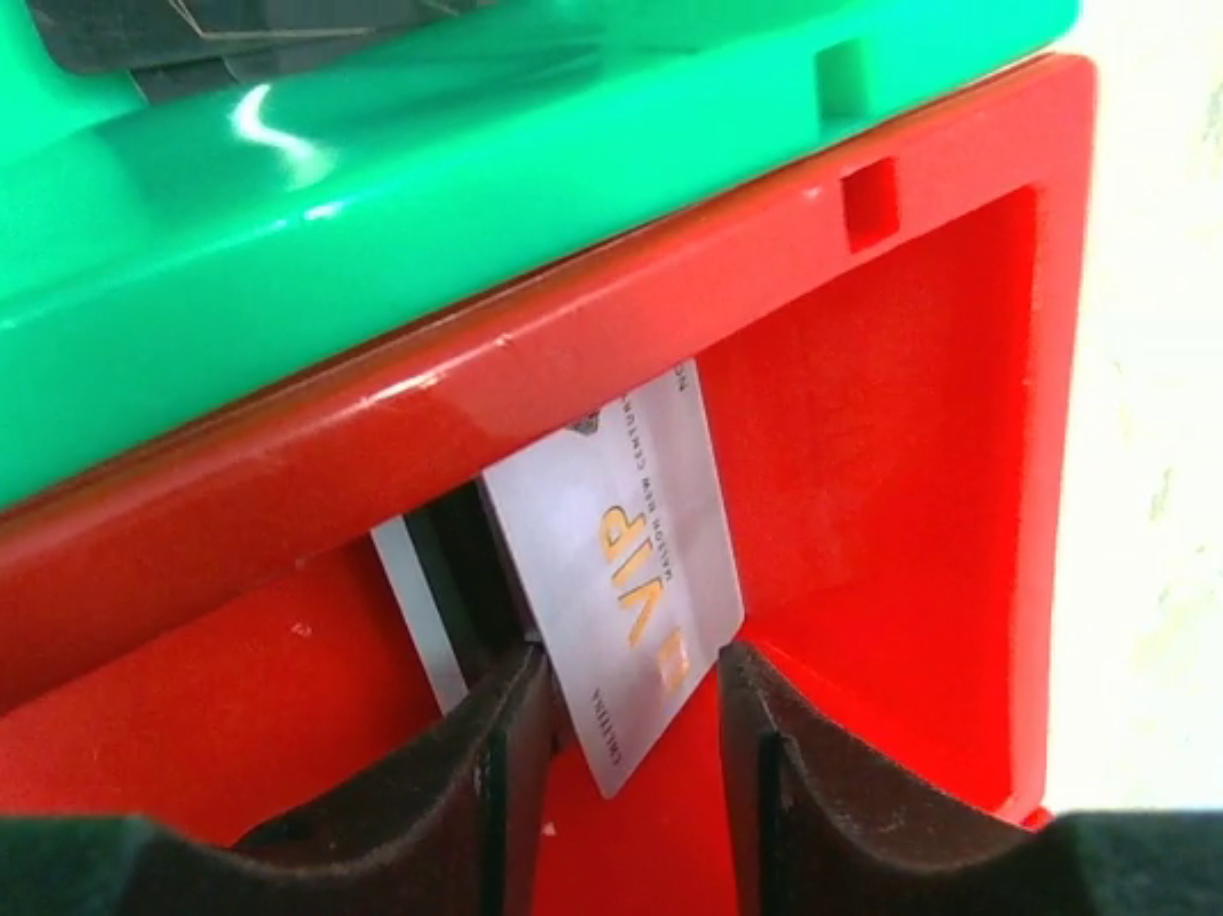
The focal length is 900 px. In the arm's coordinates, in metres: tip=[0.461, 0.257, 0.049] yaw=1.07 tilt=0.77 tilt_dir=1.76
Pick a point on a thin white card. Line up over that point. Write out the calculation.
Thin white card: at (612, 520)
Going straight down, the gripper lands at: (609, 640)
Error right in the image ≈ 0.003 m
Error up in the image ≈ 0.020 m
Image right, in the arm's axes = (cos(yaw), sin(yaw)) = (cos(1.07), sin(1.07)) = (0.480, 0.877)
Image up, in the arm's axes = (-sin(yaw), cos(yaw)) = (-0.877, 0.480)
Move = error right × image right + error up × image up = 0.003 × (0.480, 0.877) + 0.020 × (-0.877, 0.480) = (-0.016, 0.012) m
New position = tip + move = (0.461, 0.257) + (-0.016, 0.012) = (0.445, 0.269) m
Length of the move = √((-0.016)² + 0.012²) = 0.02000 m
Lined up to begin with (within 0.02 m)? 0.02000 ≥ 0.02, so no
